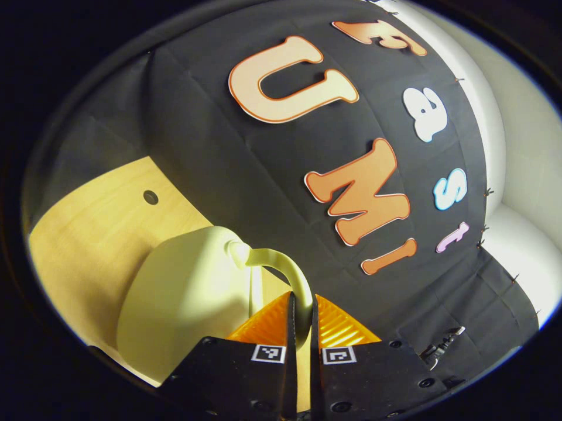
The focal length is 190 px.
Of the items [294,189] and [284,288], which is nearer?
[294,189]

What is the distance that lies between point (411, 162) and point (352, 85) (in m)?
0.346

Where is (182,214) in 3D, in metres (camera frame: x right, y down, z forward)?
(-0.346, 0.014, 0.588)

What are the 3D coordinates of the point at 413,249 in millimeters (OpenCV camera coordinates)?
(622, 216, 701)

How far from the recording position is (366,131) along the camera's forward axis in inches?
17.32

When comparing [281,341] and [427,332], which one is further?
[427,332]

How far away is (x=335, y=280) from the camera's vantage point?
833 mm

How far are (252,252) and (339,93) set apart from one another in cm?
47.9

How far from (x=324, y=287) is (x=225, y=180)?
75.8 cm

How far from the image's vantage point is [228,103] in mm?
414

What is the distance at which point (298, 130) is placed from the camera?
458 mm

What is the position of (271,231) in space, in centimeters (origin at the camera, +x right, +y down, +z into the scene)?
(-3.7, 8.9, 68.0)

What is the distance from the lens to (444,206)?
578 millimetres

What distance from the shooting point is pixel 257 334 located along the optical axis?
3.19 inches

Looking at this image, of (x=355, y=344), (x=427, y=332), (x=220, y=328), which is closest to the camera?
(x=355, y=344)

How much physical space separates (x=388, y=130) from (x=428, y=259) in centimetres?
82.3

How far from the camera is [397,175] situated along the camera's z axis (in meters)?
0.514

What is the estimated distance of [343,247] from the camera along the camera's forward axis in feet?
2.347

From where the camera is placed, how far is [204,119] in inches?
17.42

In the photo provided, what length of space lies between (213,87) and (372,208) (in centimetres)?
67.6

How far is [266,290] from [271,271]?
13.9 cm

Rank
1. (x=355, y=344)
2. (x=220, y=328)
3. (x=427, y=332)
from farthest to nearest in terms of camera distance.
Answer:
1. (x=427, y=332)
2. (x=220, y=328)
3. (x=355, y=344)
